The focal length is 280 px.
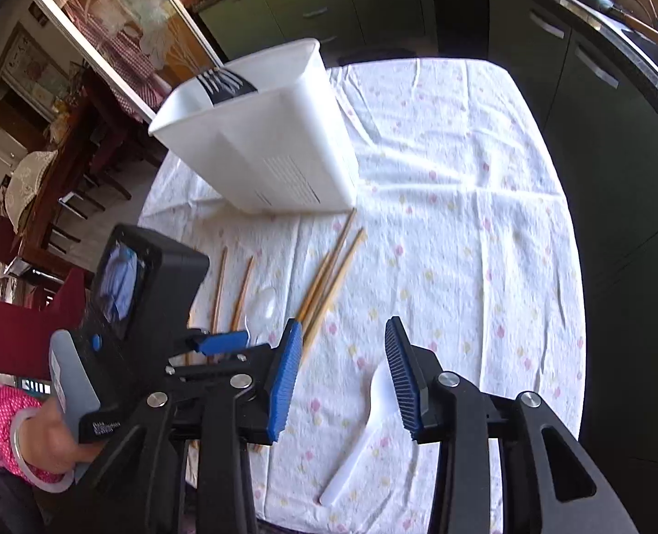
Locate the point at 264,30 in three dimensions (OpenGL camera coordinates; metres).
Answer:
(-0.420, 1.457, -1.263)

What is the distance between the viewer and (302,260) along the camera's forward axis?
27.5 cm

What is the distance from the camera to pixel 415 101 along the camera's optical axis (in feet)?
1.00

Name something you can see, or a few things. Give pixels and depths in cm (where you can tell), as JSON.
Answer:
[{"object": "flowered white cloth", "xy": [457, 213], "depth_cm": 24.3}, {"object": "pink sleeve", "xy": [2, 420]}, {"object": "white caddy", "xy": [269, 140], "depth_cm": 18.1}, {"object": "white spoon", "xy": [375, 420], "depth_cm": 20.8}]

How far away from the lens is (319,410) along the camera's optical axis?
22.5 cm

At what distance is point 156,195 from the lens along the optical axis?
40.4cm

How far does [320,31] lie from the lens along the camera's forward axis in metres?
1.31

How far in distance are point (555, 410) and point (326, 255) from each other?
0.26 metres

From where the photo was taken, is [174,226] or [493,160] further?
[174,226]

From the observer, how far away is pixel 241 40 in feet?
4.25

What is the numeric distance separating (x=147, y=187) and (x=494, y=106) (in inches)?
84.22

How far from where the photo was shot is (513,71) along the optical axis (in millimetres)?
564

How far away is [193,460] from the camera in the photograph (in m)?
0.24

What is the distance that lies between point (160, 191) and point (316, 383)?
39.3 cm

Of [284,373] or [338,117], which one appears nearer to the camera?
[284,373]

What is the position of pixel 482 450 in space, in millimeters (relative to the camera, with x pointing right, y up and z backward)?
(35, -43, -48)

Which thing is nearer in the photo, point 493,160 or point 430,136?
point 493,160

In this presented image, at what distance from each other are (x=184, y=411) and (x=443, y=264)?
0.736 ft
